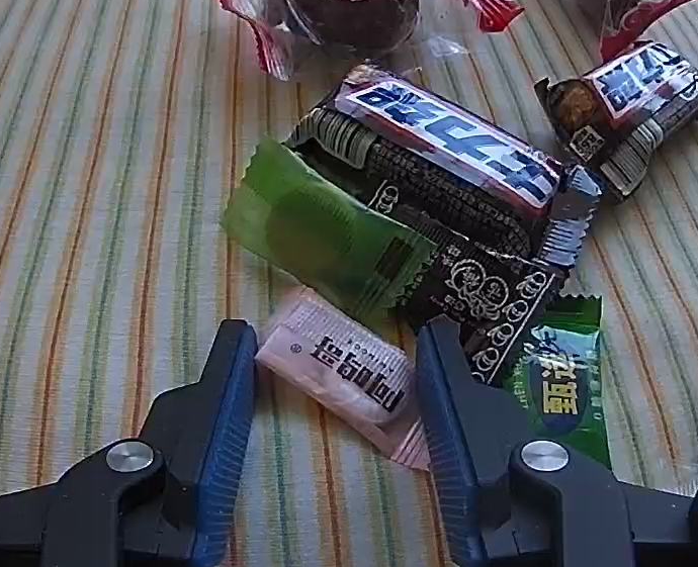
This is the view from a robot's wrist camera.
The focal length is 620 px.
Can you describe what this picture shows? A dark gripper with two open jaws is over a striped cloth where several wrapped snacks in pink, green, black and clear packaging are lying.
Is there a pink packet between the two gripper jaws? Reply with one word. Yes
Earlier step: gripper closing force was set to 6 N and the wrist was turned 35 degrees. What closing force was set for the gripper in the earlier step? 6 N
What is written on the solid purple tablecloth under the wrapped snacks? The cloth isn't solid purple; it is pale with thin stripes in orange, green and other colours.
depth from camera for the small pink printed sachet at <345, 379>
Report lengths in millimetres. Digits only. 121
